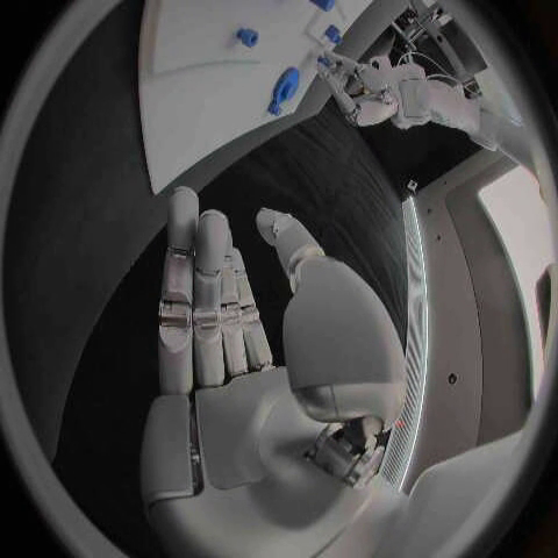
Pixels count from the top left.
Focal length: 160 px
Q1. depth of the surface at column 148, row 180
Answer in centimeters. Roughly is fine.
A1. 13 centimeters

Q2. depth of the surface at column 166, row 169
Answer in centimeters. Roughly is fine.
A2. 13 centimeters

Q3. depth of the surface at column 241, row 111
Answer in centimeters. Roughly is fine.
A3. 17 centimeters

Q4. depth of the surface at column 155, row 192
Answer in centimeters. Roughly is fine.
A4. 14 centimeters

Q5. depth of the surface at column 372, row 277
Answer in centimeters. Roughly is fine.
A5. 112 centimeters

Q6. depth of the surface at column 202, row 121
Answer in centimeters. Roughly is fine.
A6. 13 centimeters

